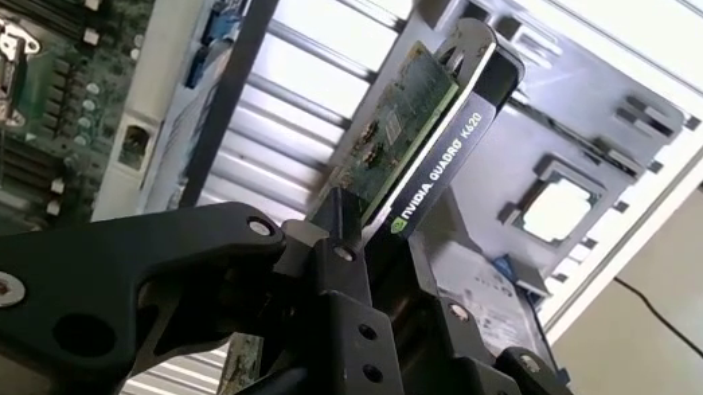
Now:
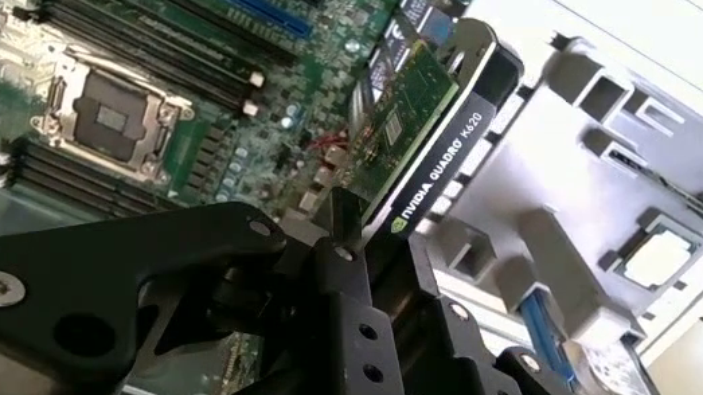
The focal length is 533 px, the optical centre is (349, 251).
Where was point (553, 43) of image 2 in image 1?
out of view
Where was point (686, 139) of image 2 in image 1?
[573, 76]
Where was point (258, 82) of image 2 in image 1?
[94, 5]
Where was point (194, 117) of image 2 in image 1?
[39, 49]
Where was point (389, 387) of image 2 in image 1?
on the gripper
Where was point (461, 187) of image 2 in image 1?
[341, 132]
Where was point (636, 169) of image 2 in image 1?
[521, 109]
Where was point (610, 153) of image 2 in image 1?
hidden
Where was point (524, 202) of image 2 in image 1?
hidden
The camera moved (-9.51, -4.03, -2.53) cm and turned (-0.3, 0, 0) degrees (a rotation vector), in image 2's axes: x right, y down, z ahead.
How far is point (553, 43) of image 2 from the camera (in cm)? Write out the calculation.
In image 1: out of view, so can't triangulate
Depth by eye: about 36.9 cm
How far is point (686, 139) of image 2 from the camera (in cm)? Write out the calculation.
In image 1: (573, 76)
Lens distortion: small
Without the rotation = (573, 76) rotated by (0.3, 0, 0) degrees = (573, 73)
Shift in x = 573 - 686 = -113 px
Pixels from centre = 573 - 349 = 224 px
Depth = (focal length * move right - pixels from centre * move ahead) / shift = (533 * (-9.51) - 224 * (-2.53)) / (-113) = (-5068.83 - (-566.72)) / (-113) = -4502.11 / (-113) = 39.8 cm
